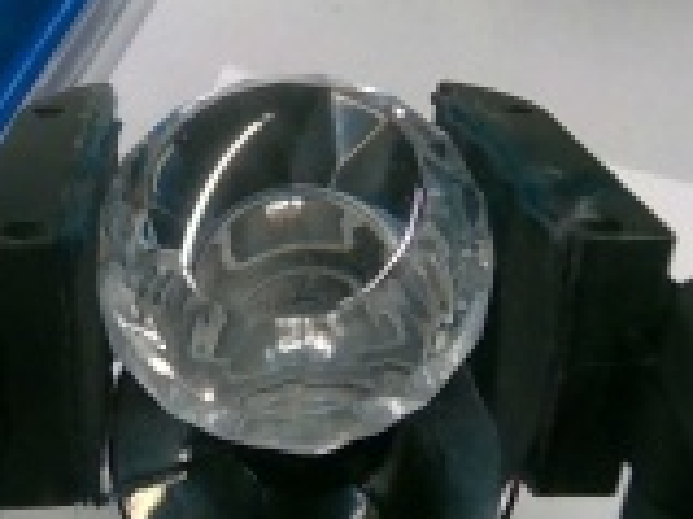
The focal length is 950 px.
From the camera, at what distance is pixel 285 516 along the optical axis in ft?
0.335

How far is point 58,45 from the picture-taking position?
0.717 feet

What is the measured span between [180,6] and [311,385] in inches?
7.06

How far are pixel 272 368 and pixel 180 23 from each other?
0.173 m

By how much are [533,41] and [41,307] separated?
18.1cm

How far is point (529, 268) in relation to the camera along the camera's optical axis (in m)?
0.089

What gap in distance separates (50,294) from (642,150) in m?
0.169

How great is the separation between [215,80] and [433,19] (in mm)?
57

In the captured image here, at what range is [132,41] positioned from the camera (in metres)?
0.237

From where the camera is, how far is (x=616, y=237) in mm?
82

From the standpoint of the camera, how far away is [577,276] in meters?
0.082

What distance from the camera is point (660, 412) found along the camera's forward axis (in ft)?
0.276

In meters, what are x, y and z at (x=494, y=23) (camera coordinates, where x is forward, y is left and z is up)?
(0.238, -0.036, 0.058)

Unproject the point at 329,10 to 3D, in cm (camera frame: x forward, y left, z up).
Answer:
(24.1, 0.5, 6.4)

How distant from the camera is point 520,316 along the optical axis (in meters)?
0.091

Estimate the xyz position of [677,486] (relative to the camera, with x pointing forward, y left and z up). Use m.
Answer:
(0.080, -0.026, -0.018)

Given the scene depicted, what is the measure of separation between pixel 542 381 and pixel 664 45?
6.66 inches

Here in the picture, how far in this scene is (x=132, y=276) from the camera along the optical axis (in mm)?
88
